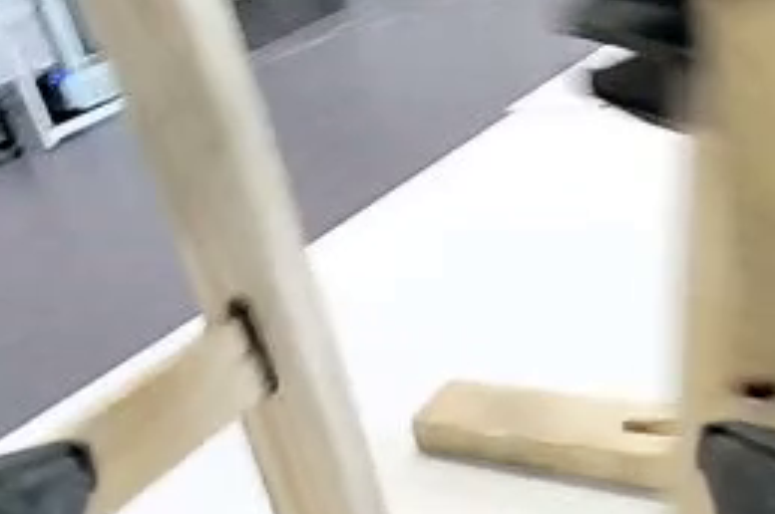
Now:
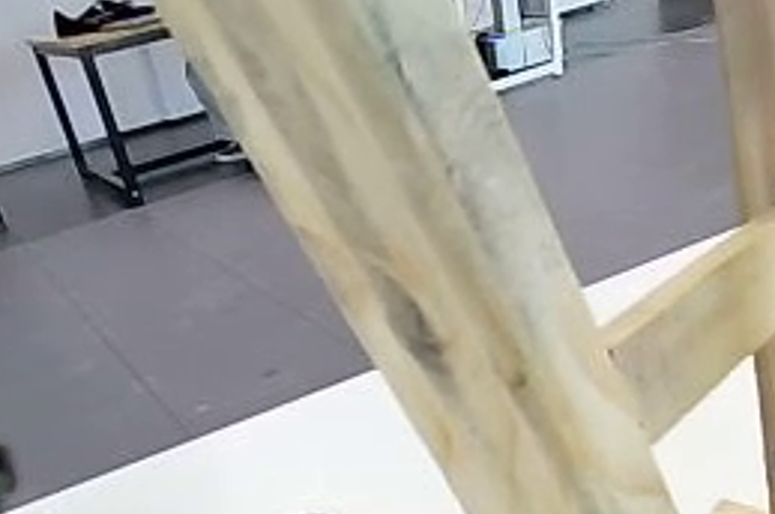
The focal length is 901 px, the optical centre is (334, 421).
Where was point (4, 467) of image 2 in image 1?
on the gripper
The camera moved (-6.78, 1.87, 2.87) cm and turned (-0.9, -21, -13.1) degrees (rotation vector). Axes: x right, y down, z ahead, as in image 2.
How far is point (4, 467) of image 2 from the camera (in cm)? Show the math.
Same point in image 1: it moves with the camera, so can't triangulate
Depth: about 9.8 cm
